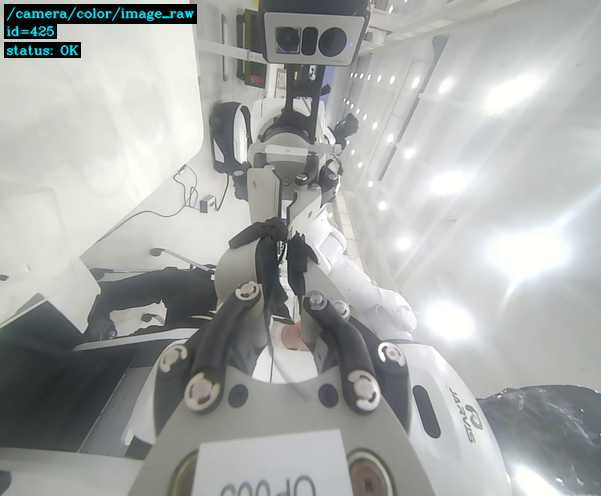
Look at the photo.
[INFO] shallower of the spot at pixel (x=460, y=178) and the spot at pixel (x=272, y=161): the spot at pixel (x=272, y=161)
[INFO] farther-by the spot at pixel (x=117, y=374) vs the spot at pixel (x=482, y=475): 9.9 inches
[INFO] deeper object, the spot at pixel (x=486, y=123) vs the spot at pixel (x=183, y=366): the spot at pixel (x=486, y=123)
